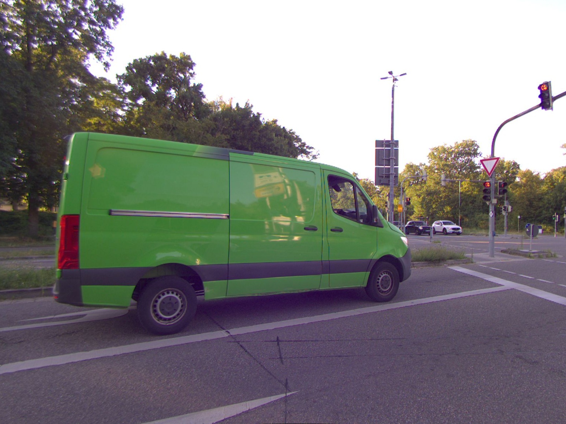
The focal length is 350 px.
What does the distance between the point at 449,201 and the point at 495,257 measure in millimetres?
65241

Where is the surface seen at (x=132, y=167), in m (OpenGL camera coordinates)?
(-1.78, 0.50, -4.23)

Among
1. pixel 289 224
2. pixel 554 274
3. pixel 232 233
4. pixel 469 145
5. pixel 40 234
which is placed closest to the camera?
pixel 40 234

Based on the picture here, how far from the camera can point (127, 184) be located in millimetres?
4195

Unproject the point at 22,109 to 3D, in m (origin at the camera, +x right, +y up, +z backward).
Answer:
(-12.61, 4.77, -17.60)

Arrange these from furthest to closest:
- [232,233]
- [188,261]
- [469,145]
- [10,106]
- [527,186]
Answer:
[469,145] > [527,186] > [10,106] > [232,233] > [188,261]

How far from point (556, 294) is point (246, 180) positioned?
6.39m

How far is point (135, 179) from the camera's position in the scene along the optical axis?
4.22 metres

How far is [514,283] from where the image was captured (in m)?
7.58

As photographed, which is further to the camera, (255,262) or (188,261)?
(255,262)

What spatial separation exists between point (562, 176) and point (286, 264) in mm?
79951

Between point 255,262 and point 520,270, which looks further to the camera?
point 520,270

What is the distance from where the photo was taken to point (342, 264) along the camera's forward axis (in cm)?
561

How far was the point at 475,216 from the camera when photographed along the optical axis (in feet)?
212

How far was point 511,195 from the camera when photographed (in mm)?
67032

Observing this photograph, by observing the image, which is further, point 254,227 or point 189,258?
point 254,227

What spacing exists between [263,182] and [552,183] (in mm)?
69406

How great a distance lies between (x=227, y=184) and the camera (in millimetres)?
4762

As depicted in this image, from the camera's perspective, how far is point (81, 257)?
3.92m

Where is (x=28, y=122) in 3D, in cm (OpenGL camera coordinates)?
(-1241, 423, -1776)

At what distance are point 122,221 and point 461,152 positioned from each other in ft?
272

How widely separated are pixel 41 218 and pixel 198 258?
67.3 inches

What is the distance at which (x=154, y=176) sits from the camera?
4.31m
